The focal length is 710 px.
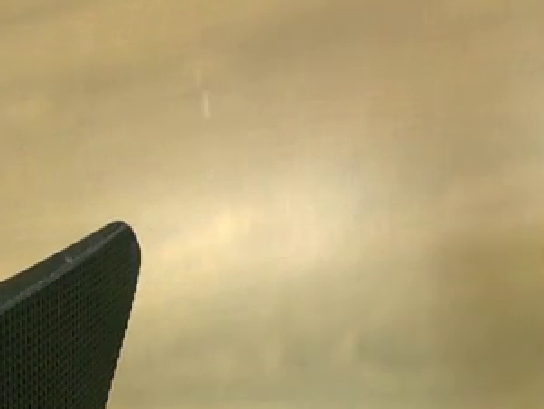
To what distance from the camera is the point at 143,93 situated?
1.136 feet

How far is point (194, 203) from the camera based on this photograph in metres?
0.334

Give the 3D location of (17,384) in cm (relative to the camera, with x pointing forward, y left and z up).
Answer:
(10.6, 3.5, -2.5)

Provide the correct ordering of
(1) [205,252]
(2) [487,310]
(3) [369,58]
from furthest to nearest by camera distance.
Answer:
1. (1) [205,252]
2. (3) [369,58]
3. (2) [487,310]

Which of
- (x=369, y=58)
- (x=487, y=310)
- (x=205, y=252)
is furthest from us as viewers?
(x=205, y=252)

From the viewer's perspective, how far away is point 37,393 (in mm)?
112

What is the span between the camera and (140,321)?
1.125ft

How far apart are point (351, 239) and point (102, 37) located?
0.161 m

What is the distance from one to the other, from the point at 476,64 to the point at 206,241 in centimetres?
14.3

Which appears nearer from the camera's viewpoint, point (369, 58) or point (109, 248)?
point (109, 248)

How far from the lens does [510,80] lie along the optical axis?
11.05 inches

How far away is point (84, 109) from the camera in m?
0.359

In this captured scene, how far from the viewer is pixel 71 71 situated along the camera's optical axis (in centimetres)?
36.2

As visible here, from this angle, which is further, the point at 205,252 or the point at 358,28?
the point at 205,252

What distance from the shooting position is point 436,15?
293 millimetres

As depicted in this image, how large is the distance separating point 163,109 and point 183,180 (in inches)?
1.39

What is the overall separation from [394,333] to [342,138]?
86 mm

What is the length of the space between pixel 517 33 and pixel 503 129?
0.041 meters

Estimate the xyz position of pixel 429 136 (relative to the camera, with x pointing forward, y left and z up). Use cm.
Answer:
(29.3, -6.6, 2.8)

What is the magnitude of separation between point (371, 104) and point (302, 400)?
131 mm

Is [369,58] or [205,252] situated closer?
[369,58]

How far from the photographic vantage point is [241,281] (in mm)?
324

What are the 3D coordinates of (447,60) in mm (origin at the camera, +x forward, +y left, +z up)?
(291, -74, 61)
